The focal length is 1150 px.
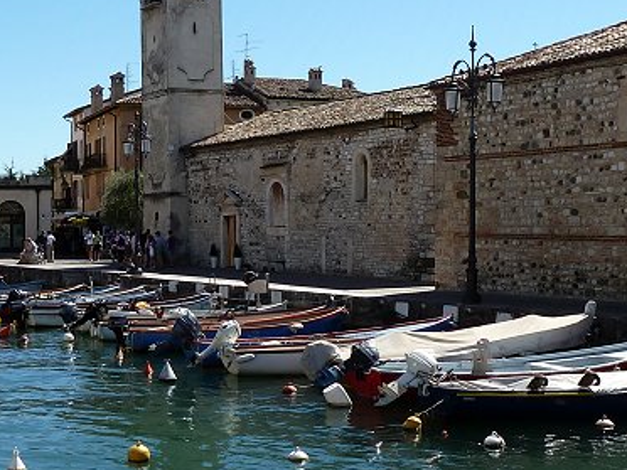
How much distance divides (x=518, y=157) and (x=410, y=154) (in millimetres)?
5777

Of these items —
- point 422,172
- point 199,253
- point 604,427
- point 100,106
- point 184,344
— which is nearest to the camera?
point 604,427

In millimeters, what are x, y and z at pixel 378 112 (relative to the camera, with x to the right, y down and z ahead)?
(1882, -3657, 34762)

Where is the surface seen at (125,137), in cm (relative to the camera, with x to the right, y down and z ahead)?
(-1033, -539, 6257)

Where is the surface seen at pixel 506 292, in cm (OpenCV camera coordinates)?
(439, 133, 2724)

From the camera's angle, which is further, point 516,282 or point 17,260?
point 17,260

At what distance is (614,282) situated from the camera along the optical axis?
80.1ft

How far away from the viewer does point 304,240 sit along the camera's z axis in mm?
37446

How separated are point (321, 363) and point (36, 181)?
39.4 meters

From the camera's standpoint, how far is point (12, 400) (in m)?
19.1

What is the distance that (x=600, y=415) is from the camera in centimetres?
1687

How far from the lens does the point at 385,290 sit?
29.0 metres

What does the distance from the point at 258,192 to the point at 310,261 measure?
4.12m

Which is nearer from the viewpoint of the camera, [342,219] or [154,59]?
[342,219]

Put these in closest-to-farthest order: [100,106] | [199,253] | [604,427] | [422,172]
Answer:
[604,427]
[422,172]
[199,253]
[100,106]

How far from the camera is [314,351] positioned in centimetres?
2019

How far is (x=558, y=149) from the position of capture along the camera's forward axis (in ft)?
84.4

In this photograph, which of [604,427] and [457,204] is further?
[457,204]

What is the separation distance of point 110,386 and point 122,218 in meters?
32.8

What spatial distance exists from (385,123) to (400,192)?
2048 millimetres

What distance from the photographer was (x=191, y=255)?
148 feet

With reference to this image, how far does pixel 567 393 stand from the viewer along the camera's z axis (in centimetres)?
1660

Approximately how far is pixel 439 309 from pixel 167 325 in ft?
19.4
